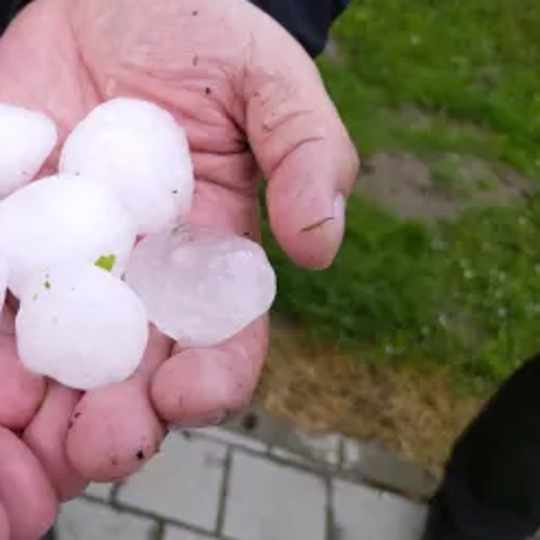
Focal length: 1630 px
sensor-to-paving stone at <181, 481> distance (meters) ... 1.3
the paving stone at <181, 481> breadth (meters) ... 0.1
